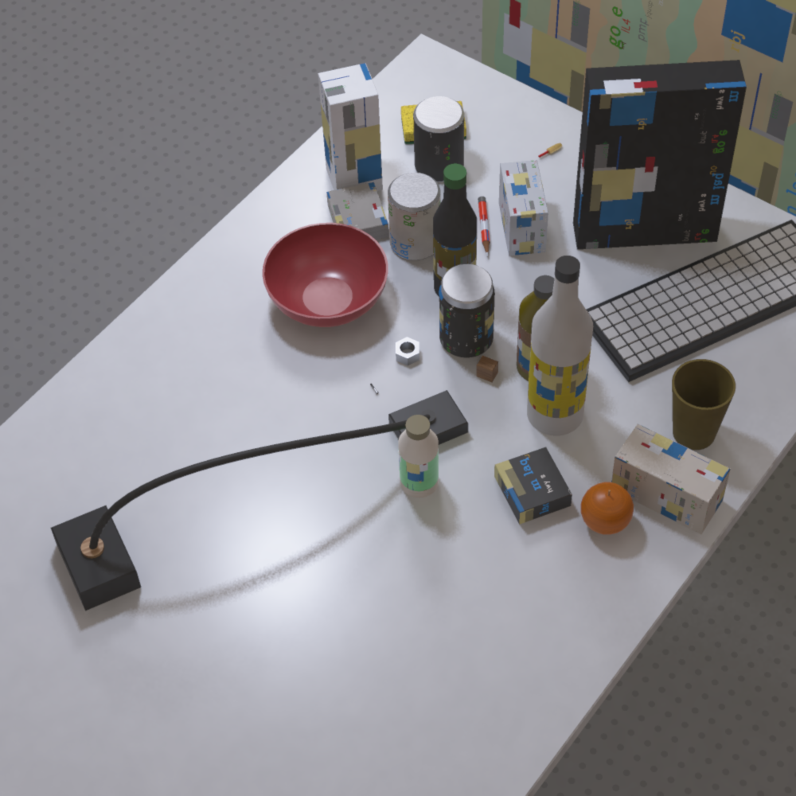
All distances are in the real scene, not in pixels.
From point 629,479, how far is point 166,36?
2057 mm

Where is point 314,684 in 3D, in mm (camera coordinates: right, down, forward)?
(-100, 344, 2039)

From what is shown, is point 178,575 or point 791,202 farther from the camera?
point 791,202

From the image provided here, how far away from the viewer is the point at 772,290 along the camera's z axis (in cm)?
236.1

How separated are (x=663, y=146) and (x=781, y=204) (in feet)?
1.773

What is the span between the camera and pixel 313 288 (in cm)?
240.1

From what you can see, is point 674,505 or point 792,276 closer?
point 674,505

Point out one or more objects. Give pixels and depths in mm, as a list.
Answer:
- block (487, 368): 2281 mm
- nut (407, 357): 2308 mm

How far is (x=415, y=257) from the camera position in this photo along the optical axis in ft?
7.949

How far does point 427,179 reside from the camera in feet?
7.793

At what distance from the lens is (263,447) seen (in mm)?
2068

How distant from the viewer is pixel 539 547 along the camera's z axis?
2.145 m

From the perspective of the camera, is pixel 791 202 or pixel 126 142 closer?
pixel 791 202

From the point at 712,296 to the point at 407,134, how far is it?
1.736ft

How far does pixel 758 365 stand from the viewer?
230.6 centimetres

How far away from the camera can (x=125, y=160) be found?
3.580 metres

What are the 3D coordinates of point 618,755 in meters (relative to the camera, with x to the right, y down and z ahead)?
(0.357, 0.581, 2.757)

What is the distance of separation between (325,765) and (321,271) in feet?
2.465
